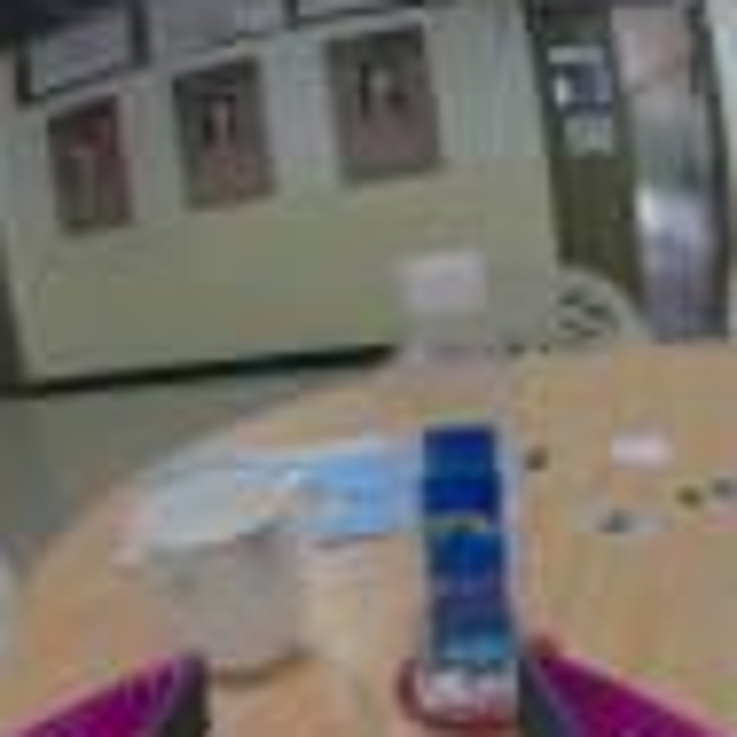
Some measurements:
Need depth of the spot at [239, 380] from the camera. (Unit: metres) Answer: Roughly 3.93m.
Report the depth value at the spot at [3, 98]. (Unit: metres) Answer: Roughly 3.81m.
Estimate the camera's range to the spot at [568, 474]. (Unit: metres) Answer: Roughly 0.57m.
